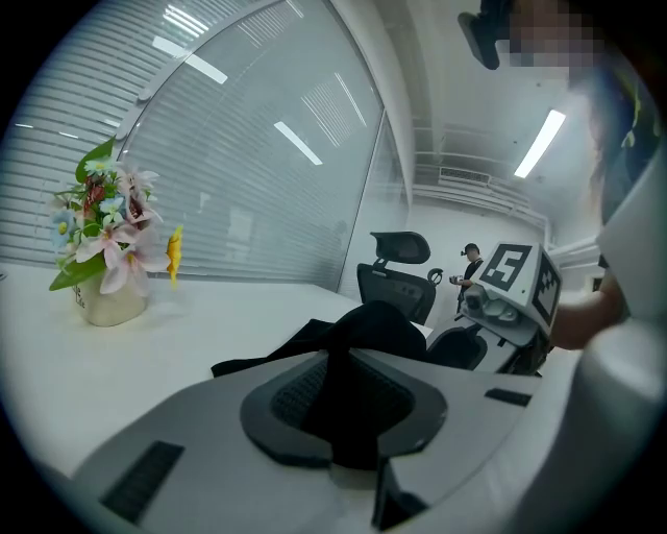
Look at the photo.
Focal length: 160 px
Seen from the camera, the surface at 338,186 lies at a depth of 79 centimeters.
Measured from the camera, the surface at 219,220 is 37 centimeters away.
Comparing the surface at 204,288 with the surface at 431,165, the object at greater depth is the surface at 431,165.
The camera sees the surface at 410,216 at a depth of 302 centimeters.
From the lens, the surface at 396,243 is about 76 centimeters away.
Seen from the camera, the surface at 453,159 lies at a depth of 211 centimeters.
Going straight from the surface at 219,220 to the surface at 204,288 covers 19 centimeters.
